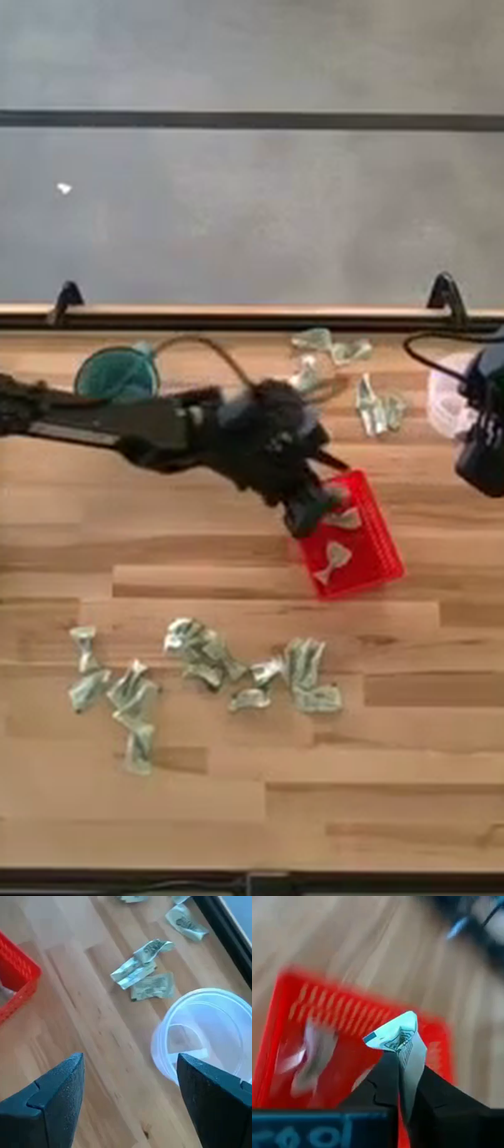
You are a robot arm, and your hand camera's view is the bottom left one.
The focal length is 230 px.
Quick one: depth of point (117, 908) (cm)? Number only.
32.3
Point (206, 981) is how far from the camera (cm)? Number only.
32.7
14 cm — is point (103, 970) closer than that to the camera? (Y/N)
N.
